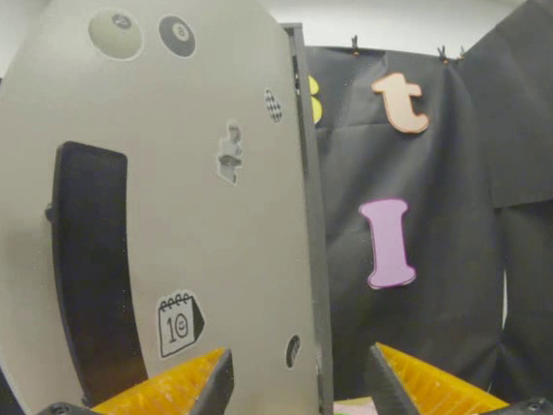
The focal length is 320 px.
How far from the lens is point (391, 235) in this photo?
0.952 metres

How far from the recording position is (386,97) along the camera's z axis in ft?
3.362

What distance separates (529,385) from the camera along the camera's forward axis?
2.057 feet

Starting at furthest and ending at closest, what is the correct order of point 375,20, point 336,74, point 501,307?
point 375,20 → point 336,74 → point 501,307

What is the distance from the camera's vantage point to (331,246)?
0.978 metres

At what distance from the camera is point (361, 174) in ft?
3.271

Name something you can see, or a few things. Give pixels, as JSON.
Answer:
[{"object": "tall black handle", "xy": [91, 263]}, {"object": "shoe cabinet door", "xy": [202, 167]}]

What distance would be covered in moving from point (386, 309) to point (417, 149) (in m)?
0.619

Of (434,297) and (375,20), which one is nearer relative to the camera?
(434,297)

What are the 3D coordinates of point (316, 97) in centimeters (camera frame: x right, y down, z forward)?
(13.6, -44.8, 104.9)

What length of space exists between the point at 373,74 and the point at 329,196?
0.569 meters

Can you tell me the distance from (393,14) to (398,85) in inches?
35.01

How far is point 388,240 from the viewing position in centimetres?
95.1

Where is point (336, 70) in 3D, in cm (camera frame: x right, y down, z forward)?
(21.7, -59.3, 106.7)

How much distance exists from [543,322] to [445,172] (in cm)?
66.6

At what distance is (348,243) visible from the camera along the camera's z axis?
97.3cm

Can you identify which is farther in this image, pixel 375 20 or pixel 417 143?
pixel 375 20

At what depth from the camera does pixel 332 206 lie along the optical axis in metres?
0.993
